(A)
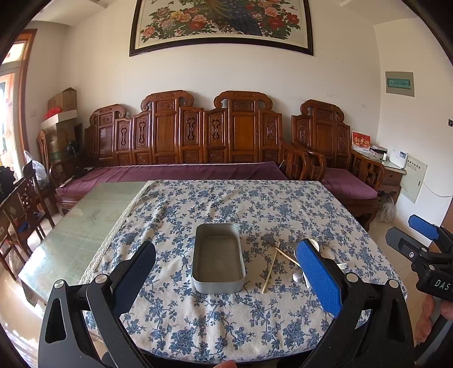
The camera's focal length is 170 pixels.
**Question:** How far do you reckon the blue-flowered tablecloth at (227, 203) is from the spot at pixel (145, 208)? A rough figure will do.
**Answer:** 1ft.

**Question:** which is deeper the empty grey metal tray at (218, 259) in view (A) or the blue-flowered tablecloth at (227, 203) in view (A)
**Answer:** The blue-flowered tablecloth.

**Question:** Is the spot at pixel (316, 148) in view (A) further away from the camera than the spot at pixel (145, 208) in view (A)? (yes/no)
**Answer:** Yes.

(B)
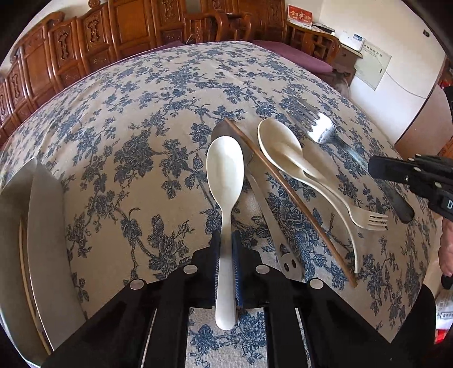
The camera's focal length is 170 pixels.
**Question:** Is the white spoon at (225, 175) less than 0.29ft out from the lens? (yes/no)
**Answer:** No.

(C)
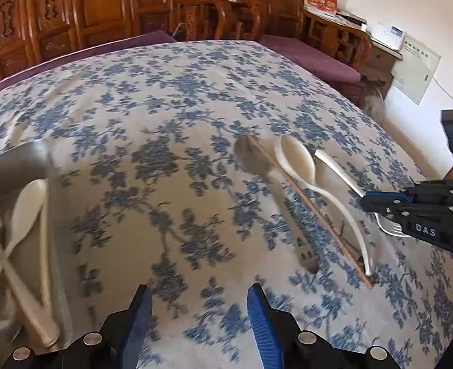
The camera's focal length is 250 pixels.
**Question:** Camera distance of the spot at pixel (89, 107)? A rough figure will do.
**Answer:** 1ft.

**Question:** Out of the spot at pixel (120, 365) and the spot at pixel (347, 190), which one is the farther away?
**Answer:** The spot at pixel (347, 190).

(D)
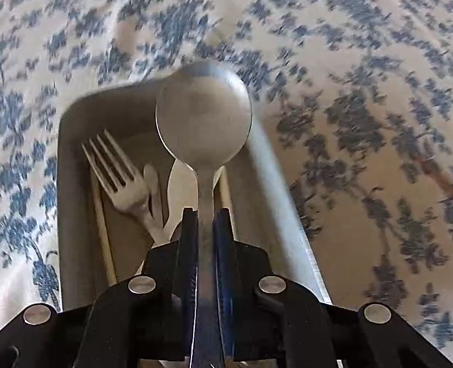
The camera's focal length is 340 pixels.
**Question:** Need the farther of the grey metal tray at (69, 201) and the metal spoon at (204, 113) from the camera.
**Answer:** The grey metal tray.

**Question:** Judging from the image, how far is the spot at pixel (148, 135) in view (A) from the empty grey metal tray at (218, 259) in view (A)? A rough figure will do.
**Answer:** 5ft.

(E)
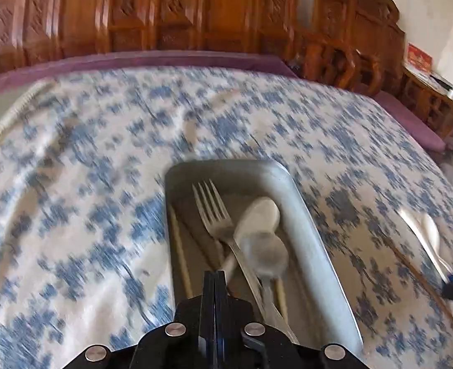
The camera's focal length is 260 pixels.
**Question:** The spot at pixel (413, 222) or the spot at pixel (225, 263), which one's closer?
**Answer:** The spot at pixel (225, 263).

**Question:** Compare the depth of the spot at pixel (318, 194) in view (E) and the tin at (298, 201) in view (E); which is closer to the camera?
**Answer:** The tin at (298, 201) in view (E).

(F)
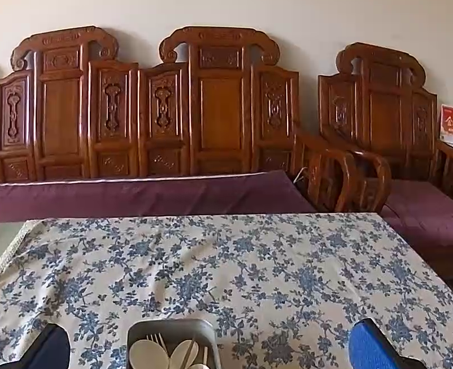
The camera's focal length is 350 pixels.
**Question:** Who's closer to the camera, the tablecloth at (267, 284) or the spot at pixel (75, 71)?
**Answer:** The tablecloth at (267, 284).

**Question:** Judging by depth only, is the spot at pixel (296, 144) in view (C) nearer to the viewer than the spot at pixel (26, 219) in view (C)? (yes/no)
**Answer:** No.

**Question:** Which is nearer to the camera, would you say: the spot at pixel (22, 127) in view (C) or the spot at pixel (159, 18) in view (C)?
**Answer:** The spot at pixel (22, 127) in view (C).

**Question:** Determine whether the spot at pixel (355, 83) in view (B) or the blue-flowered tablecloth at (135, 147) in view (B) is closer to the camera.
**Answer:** The blue-flowered tablecloth at (135, 147) in view (B).

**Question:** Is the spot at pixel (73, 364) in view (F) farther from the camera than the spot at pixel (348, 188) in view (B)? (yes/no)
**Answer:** Yes.

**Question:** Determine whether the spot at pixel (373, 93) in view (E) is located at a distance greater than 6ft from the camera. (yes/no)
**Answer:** No.

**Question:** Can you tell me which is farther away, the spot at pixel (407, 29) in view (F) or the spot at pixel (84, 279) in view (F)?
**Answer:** The spot at pixel (407, 29) in view (F).

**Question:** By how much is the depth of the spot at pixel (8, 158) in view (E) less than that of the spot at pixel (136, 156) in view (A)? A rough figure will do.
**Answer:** 4ft.

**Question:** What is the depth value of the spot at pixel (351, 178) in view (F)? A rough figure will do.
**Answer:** 3ft.

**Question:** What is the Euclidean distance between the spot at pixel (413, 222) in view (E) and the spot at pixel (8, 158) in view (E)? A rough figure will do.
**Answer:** 2ft.

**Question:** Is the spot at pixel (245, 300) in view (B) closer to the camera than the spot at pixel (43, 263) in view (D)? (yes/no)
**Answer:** Yes.

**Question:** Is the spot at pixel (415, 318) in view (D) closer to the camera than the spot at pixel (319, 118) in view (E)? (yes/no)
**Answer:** Yes.

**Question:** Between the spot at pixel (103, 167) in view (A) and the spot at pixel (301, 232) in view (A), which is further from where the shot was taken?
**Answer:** The spot at pixel (103, 167) in view (A).

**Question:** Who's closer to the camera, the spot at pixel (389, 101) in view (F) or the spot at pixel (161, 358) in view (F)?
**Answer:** The spot at pixel (161, 358) in view (F).

